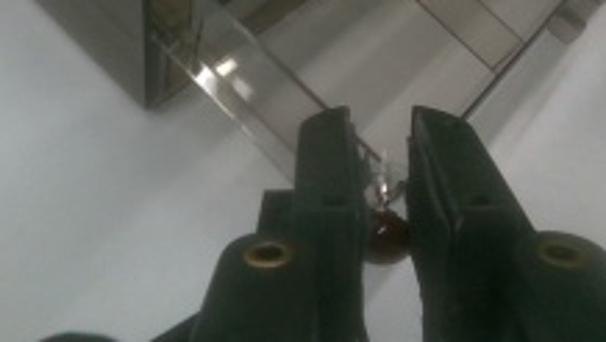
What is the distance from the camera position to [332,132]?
9.6cm

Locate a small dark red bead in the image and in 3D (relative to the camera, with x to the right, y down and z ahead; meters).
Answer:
[387,234], at (0.013, 0.009, 0.091)

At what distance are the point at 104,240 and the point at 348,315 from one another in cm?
11.4

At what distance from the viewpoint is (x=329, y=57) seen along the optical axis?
0.723 feet

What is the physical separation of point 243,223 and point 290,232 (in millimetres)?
112

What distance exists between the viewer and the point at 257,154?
0.647 feet

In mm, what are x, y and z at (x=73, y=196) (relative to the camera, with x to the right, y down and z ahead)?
(-67, 7, 178)

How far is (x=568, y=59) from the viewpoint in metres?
0.25

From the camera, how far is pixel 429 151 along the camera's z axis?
0.09 m

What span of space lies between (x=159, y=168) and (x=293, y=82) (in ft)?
0.22

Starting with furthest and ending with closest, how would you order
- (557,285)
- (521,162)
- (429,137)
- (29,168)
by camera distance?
(521,162) > (29,168) > (429,137) > (557,285)

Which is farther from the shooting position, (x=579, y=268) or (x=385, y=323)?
(x=385, y=323)

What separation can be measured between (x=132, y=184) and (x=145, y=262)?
0.96 inches

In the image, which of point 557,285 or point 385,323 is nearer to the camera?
point 557,285

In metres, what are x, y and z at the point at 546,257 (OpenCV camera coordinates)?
(0.028, 0.010, 0.070)

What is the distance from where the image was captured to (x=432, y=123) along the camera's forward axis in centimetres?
9.7

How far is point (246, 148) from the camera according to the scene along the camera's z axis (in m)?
0.20

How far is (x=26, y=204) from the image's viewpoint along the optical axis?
0.17m
